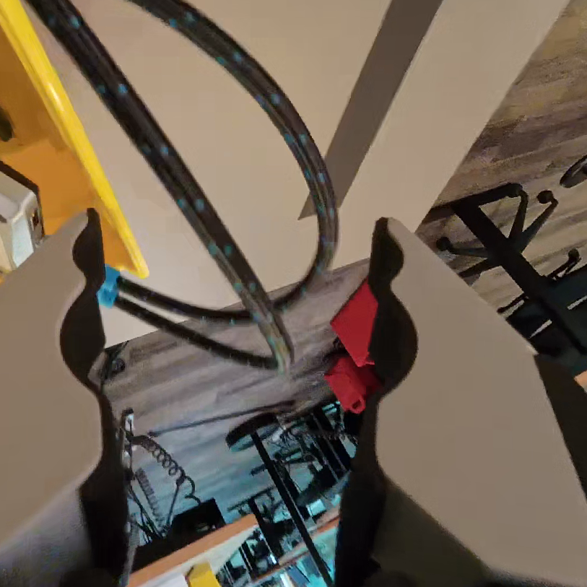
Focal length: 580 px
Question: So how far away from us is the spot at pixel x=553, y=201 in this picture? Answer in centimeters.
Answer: I'd estimate 296.0 centimeters.

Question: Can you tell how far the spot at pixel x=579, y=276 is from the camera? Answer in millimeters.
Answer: Its depth is about 2630 millimeters.

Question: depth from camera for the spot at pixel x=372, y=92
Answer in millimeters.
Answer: Maybe 435 millimeters.

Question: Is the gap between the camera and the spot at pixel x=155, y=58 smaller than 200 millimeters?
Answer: no

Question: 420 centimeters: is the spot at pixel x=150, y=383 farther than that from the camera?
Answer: no

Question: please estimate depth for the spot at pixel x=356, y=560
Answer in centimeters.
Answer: I'd say 23.0 centimeters.

